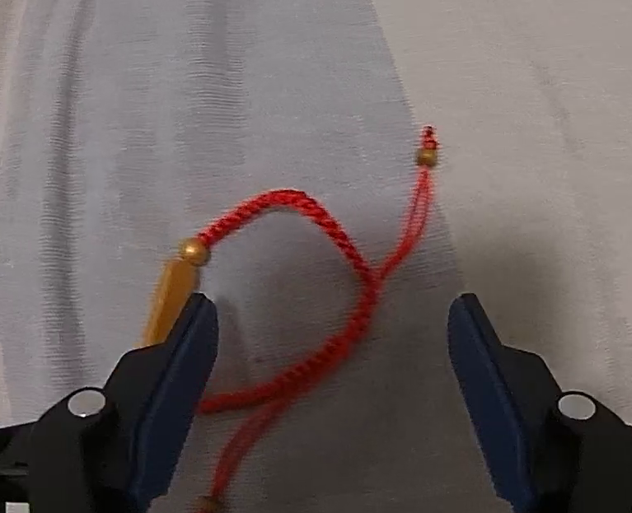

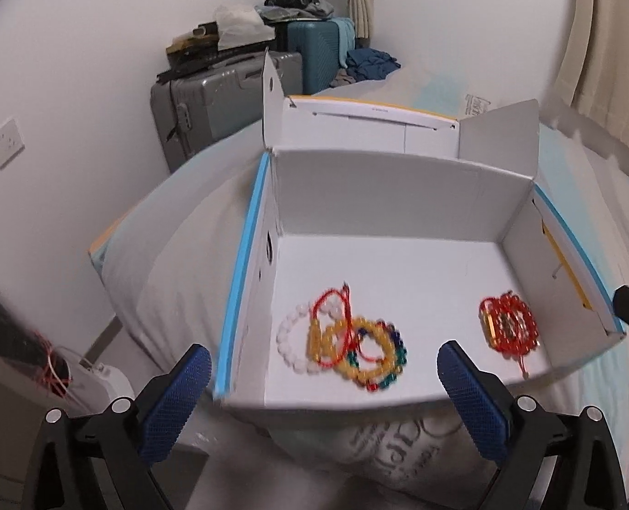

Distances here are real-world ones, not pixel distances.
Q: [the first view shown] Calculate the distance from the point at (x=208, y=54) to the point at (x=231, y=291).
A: It's about 81 millimeters.
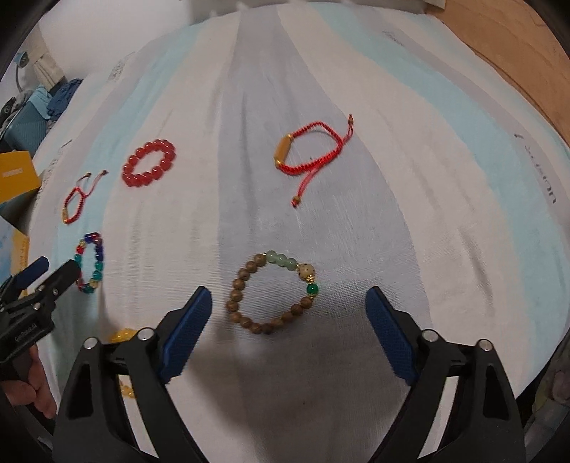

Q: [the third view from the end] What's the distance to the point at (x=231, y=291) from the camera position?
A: Estimated at 144 millimeters.
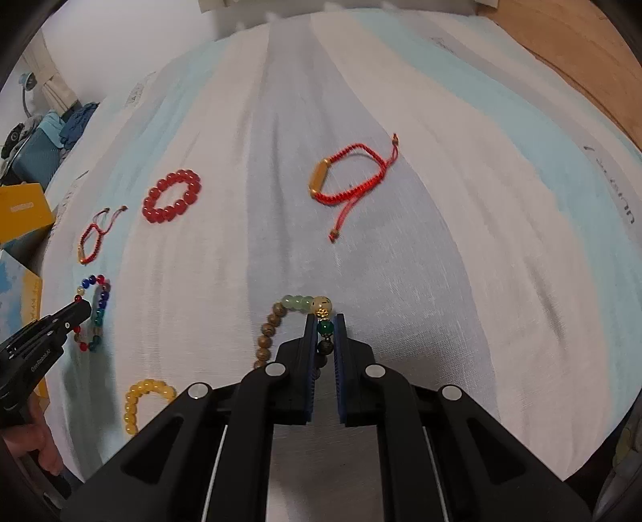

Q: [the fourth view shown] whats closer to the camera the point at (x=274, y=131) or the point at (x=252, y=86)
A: The point at (x=274, y=131) is closer to the camera.
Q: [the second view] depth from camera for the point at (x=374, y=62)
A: Approximately 954 millimeters.
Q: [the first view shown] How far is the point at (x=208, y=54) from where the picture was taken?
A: Its depth is about 161 millimeters.
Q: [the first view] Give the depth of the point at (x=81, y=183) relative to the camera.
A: The point at (x=81, y=183) sits about 155 millimeters away.
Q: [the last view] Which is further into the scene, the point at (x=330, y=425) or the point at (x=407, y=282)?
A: The point at (x=407, y=282) is farther.
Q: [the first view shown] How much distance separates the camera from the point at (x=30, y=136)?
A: Its depth is about 161 millimeters.
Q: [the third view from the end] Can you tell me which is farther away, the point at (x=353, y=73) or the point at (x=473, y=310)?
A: The point at (x=353, y=73), I'd say.
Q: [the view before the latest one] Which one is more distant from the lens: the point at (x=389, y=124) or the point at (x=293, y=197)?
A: The point at (x=389, y=124) is more distant.
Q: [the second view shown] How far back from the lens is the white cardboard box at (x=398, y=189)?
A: Estimated at 304 millimeters.
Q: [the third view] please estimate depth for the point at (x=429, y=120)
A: The point at (x=429, y=120) sits about 218 millimeters away.
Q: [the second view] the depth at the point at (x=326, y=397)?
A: Maybe 226 millimeters.
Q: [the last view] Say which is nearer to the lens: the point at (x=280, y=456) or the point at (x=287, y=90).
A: The point at (x=280, y=456) is the nearer one.
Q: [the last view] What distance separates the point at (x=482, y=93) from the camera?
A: That's 269 millimeters.
